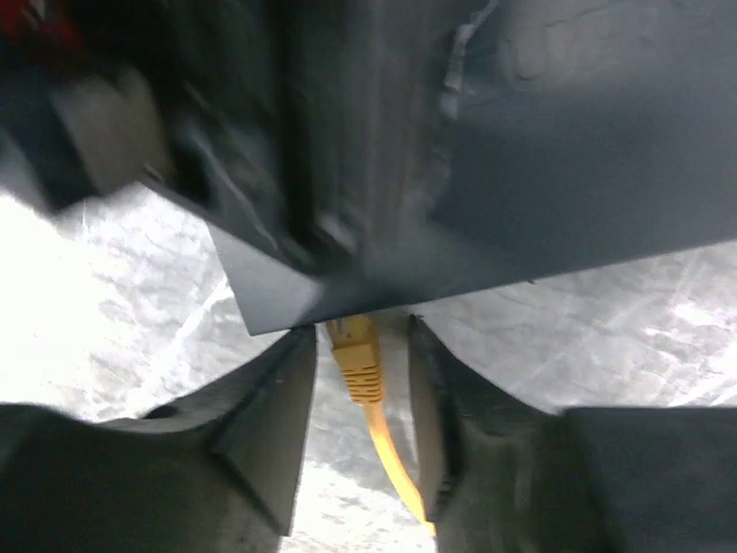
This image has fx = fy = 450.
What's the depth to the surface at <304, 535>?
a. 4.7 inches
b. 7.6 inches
b
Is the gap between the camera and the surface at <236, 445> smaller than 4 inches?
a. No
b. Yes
b
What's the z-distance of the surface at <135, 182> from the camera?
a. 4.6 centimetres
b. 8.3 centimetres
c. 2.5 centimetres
a
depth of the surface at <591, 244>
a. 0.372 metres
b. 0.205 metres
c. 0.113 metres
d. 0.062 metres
c
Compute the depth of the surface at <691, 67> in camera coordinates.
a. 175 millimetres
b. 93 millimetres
b
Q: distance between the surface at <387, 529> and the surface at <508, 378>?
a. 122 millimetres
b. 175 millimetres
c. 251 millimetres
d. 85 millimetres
d
